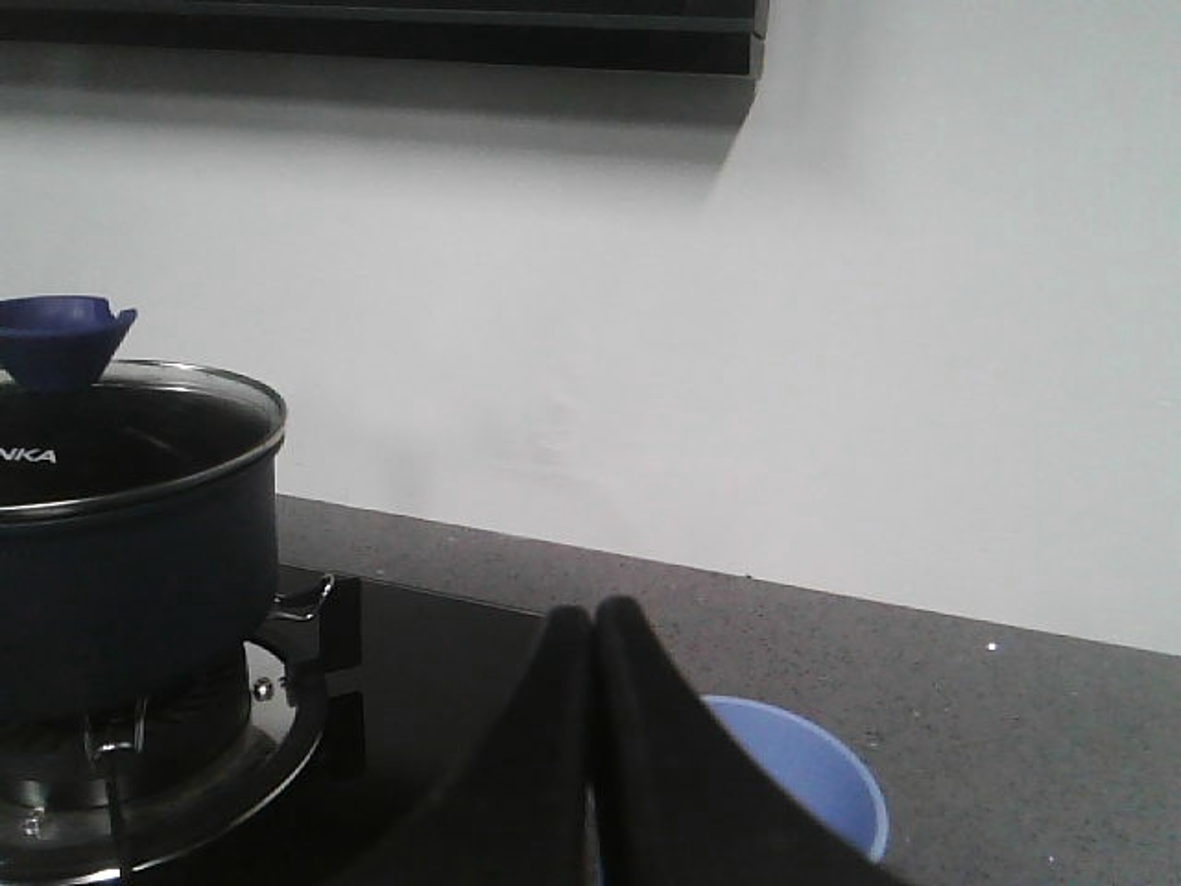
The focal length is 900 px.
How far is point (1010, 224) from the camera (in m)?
0.494
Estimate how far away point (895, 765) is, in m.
0.427
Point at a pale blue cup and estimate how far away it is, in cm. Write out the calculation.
Position in the image: (812, 785)
Edges: (740, 698), (890, 837)
Size in pixels = sqrt((890 - 740)^2 + (837 - 698)^2) = 205 px
True size ≈ 6.5 cm
Distance from the camera = focal length * true size / size in pixels = 900 * 6.5 / 205 = 28.5 cm
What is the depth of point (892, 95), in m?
0.487
